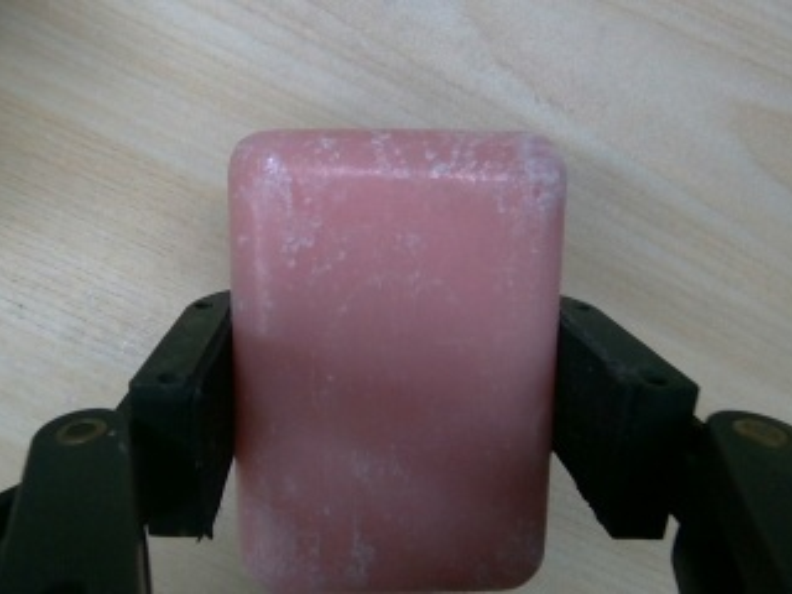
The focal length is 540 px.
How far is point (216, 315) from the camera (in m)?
0.087
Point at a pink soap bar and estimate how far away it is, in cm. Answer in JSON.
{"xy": [397, 226], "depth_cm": 7.2}
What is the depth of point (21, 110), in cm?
12.9
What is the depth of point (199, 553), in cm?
13.6
